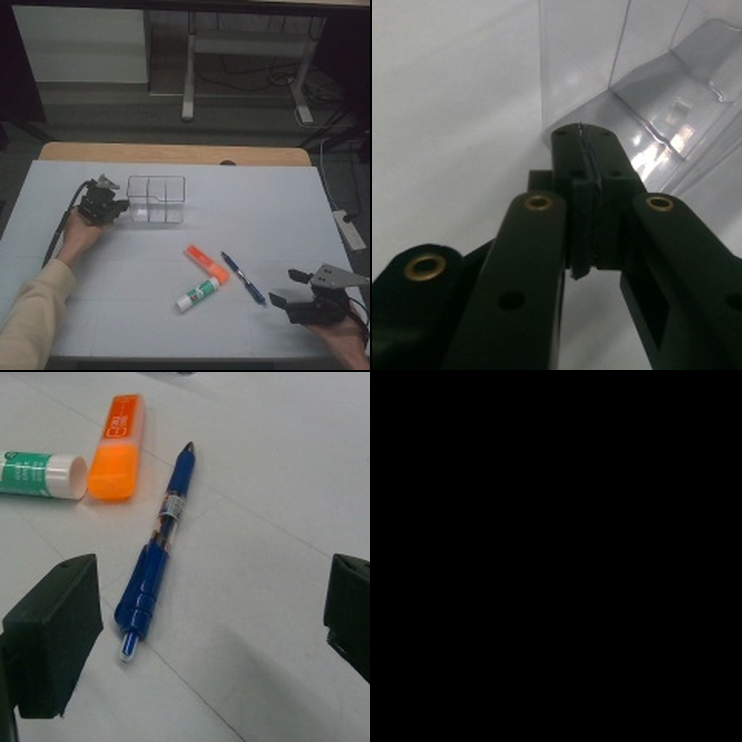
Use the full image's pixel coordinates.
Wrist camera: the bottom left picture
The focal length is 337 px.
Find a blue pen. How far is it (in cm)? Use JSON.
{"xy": [159, 551], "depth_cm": 16.3}
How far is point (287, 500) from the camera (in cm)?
19.3
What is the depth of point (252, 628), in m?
0.14
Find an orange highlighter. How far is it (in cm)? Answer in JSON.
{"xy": [119, 445], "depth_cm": 20.6}
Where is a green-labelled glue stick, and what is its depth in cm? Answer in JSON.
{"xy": [2, 469], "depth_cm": 19.1}
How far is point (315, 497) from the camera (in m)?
0.19
